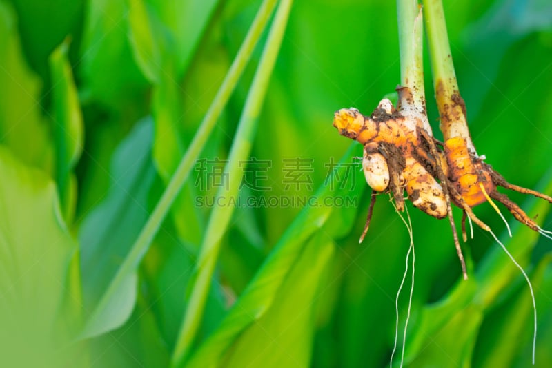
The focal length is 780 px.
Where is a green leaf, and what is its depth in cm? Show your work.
Position in the image: (116, 233)
Endpoints: (95, 334), (143, 121)
Span in pixels = sqrt((143 - 95)^2 + (334 - 121)^2) = 218 px
Real span: about 19.2 cm
Depth = focal length * real span / span in pixels = 780 * 19.2 / 218 = 68.7 cm
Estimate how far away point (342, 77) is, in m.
0.65
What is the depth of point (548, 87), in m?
0.64
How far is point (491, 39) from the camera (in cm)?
66.4
